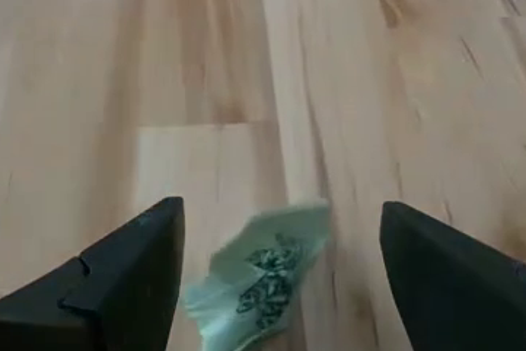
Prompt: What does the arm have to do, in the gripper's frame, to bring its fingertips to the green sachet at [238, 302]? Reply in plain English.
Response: 1.2 cm to the left, 2.3 cm down and 0.1 cm forward in the hand's frame.

